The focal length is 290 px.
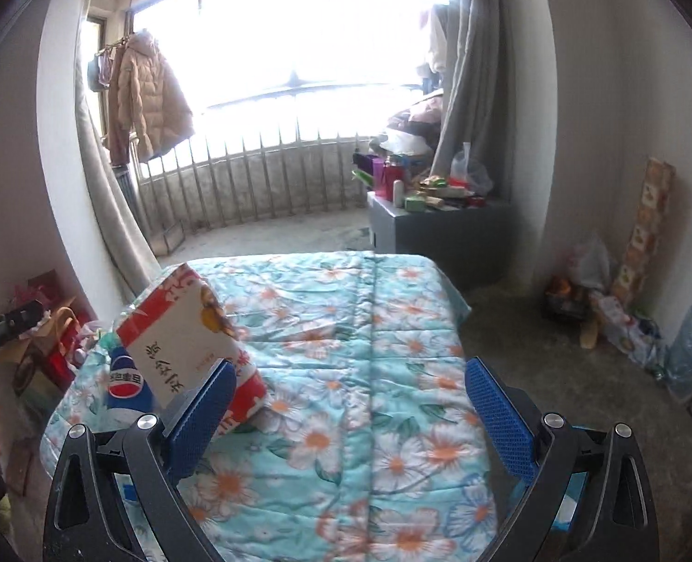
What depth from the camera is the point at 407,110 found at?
4.754 ft

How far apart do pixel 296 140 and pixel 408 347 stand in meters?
2.057

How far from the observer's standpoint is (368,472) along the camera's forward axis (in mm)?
215

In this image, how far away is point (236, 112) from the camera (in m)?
1.781

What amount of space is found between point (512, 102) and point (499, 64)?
196 mm

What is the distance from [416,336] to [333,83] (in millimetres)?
2097

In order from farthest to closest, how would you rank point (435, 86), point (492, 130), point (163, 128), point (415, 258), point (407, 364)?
point (435, 86)
point (163, 128)
point (492, 130)
point (415, 258)
point (407, 364)

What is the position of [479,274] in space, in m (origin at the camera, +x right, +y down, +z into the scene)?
(0.603, -0.028, 1.187)

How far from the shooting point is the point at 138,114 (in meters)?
1.172

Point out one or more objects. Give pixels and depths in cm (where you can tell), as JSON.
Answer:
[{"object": "tall box", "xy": [645, 230]}, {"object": "carton", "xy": [177, 350], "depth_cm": 25.6}, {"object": "water jug", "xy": [691, 345]}]

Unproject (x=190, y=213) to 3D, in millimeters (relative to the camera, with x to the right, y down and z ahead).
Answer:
(-1343, -581, 2156)

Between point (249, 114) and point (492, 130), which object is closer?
point (492, 130)

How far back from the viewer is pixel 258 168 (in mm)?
2055

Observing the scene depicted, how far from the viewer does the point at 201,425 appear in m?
0.075

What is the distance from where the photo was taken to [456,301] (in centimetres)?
61.4

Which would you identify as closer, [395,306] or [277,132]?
[395,306]

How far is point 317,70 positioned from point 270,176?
975 millimetres

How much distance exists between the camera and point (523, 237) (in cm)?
112.6
